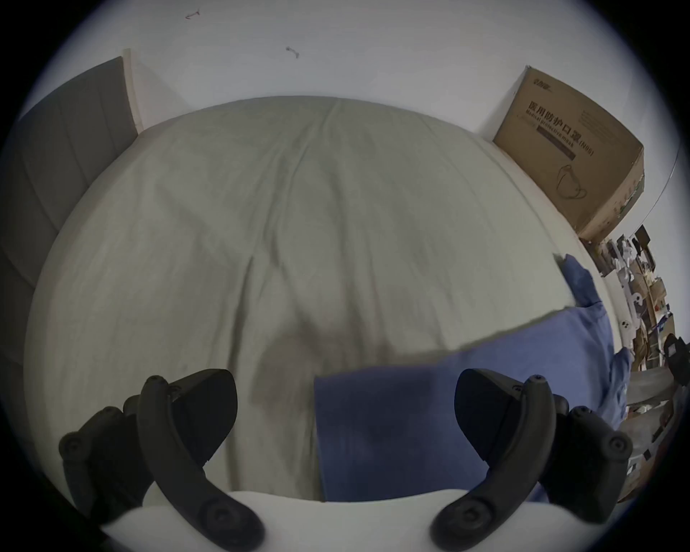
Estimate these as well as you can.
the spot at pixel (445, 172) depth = 285 mm
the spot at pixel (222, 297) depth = 127 mm
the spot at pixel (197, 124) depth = 315 mm
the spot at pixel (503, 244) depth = 213 mm
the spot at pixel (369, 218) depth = 189 mm
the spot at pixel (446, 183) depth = 264 mm
